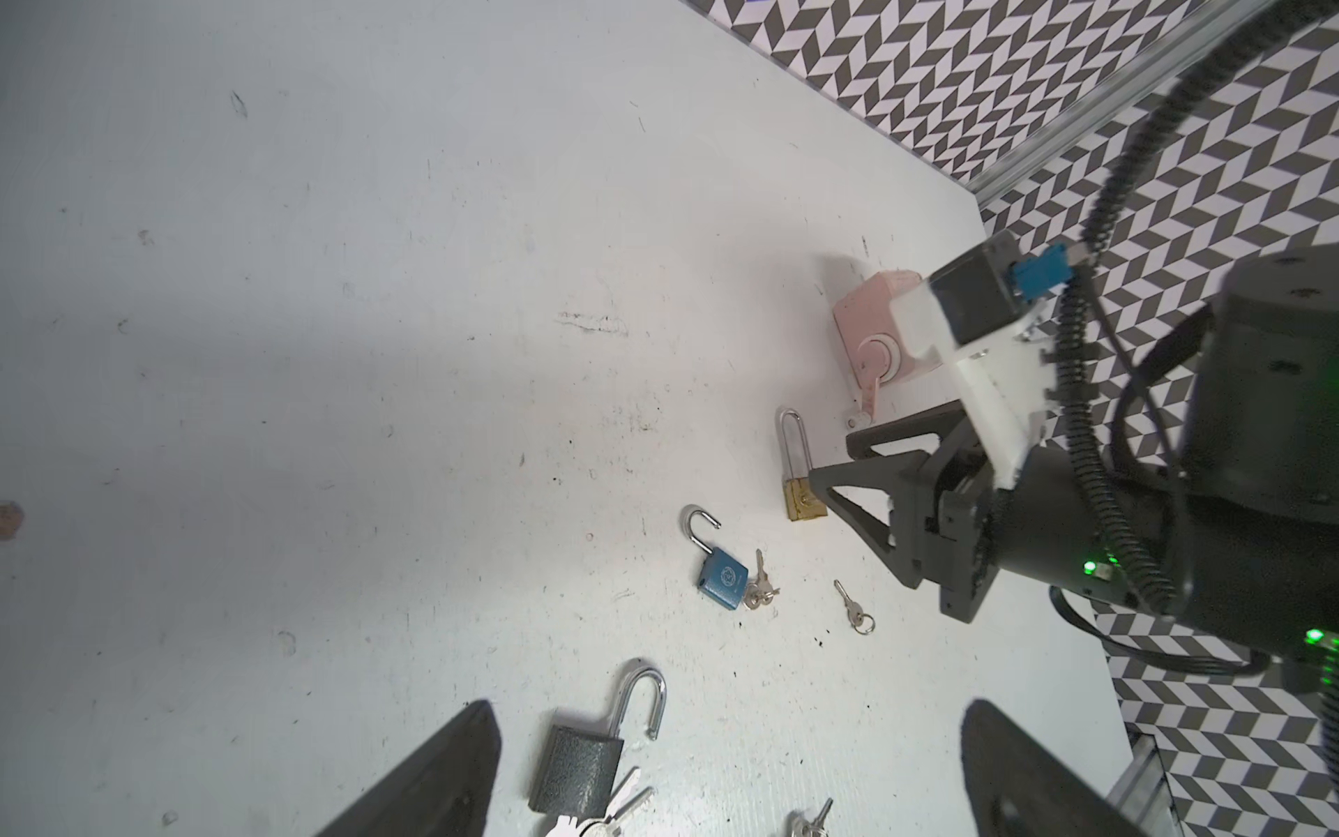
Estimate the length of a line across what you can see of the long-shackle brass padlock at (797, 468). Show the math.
True span ≈ 7.7 cm
Edges: (785, 407), (808, 519)
Span in the image = √((808 - 785)² + (519 - 407)²) = 114 px
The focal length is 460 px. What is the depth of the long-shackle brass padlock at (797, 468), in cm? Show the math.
Distance from the camera = focal length × true span / span in the image = 460 × 7.7 / 114 = 31.1 cm
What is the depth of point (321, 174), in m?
0.20
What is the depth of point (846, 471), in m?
0.25
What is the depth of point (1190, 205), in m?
0.54
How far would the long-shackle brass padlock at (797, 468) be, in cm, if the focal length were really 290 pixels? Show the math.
Distance from the camera = focal length × true span / span in the image = 290 × 7.7 / 114 = 19.6 cm
